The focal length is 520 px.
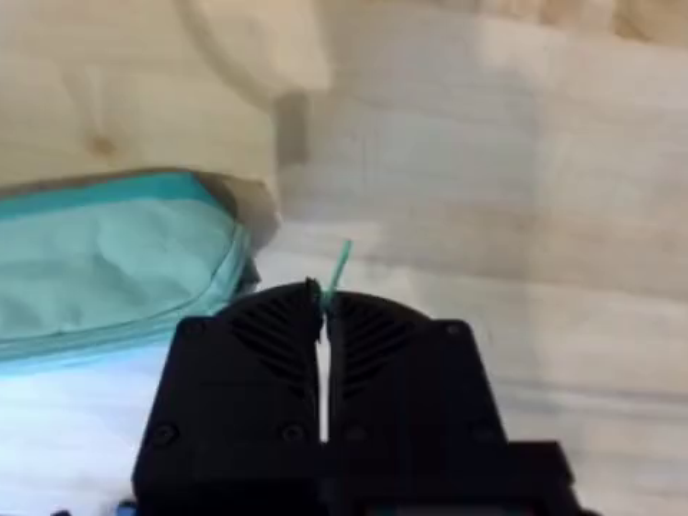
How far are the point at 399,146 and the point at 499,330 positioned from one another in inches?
5.72

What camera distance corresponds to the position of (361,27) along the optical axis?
22.8cm

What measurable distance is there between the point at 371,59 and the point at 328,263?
116 mm

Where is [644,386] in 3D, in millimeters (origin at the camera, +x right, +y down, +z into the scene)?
(206, 88, 372)

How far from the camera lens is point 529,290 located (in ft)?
1.048

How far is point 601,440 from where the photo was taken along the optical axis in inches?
15.99

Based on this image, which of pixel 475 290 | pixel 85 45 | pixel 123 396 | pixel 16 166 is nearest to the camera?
pixel 85 45

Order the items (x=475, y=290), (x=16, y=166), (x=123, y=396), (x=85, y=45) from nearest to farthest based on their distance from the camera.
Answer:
1. (x=85, y=45)
2. (x=16, y=166)
3. (x=475, y=290)
4. (x=123, y=396)

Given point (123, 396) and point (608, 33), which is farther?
point (123, 396)

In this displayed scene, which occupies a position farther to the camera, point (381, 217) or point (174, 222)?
point (381, 217)

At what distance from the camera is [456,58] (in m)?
0.238

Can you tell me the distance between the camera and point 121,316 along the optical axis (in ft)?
0.779

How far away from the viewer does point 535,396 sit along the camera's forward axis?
0.375 meters

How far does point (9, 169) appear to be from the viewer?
0.260 m

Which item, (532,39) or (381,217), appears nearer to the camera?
(532,39)

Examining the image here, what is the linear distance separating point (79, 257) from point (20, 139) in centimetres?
6.8

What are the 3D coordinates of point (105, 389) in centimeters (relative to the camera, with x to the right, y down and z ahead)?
(-16.7, 9.2, 36.1)

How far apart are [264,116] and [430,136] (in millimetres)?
82

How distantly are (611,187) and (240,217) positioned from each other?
19.7 centimetres

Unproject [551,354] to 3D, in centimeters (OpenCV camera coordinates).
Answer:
(13.6, 6.4, 35.2)

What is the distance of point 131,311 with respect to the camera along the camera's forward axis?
238mm

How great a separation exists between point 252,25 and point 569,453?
0.380 m

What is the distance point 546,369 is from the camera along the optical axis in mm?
360
